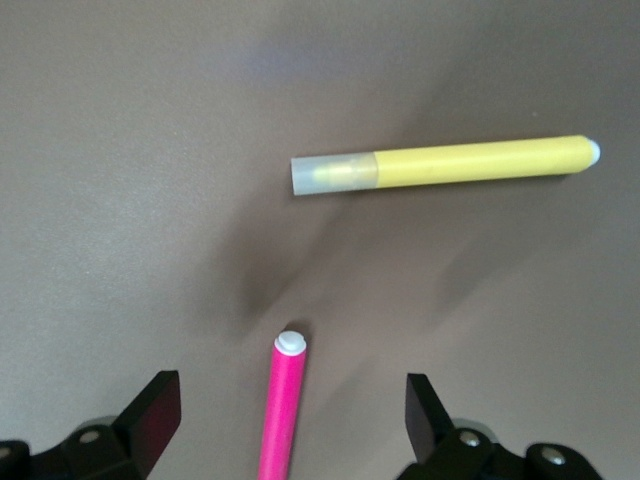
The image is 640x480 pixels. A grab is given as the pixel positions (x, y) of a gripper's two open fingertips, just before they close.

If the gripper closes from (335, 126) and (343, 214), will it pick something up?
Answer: No

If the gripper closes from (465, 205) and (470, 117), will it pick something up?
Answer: Yes

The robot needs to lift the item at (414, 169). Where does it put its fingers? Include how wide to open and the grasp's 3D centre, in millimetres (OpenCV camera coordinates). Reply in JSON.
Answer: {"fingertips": [[441, 206], [443, 118]], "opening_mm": 38, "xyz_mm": [52, -34, 169]}

